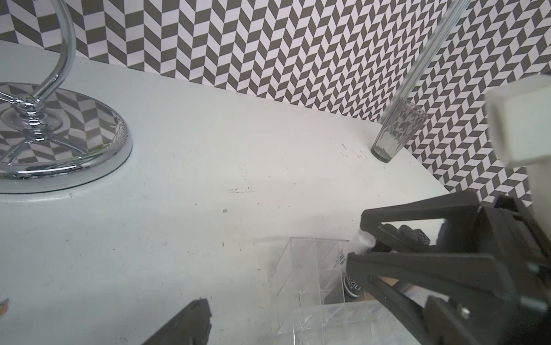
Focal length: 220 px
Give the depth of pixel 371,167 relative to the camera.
52.5cm.
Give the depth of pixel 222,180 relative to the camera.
33.1cm.
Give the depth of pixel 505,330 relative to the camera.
8.2cm.
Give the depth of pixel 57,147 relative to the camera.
26.9cm.
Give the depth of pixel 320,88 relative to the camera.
62.9cm.
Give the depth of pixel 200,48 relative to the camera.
48.4cm.
